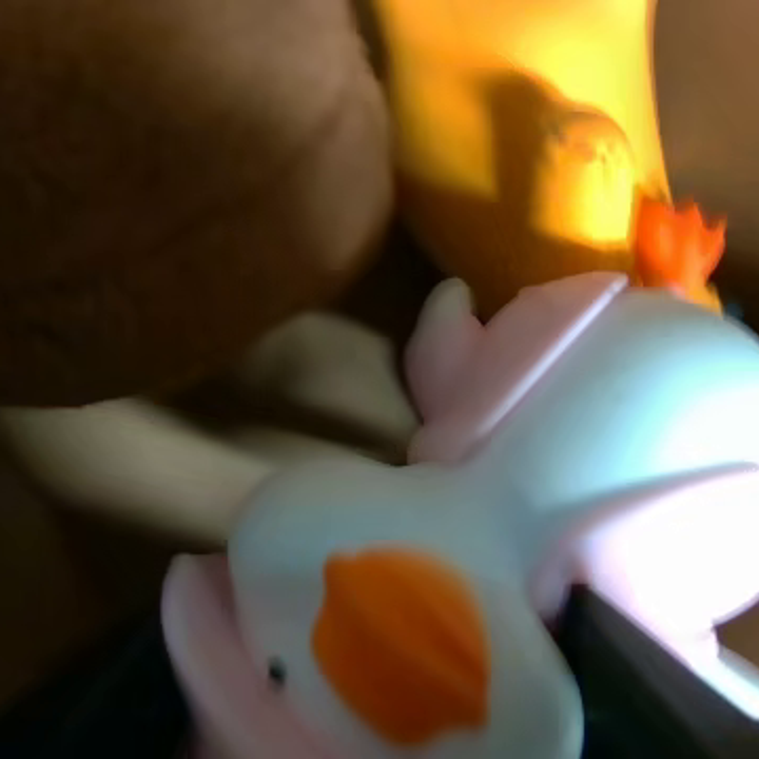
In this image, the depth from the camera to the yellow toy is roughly 11.5 cm.
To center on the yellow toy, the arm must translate right.
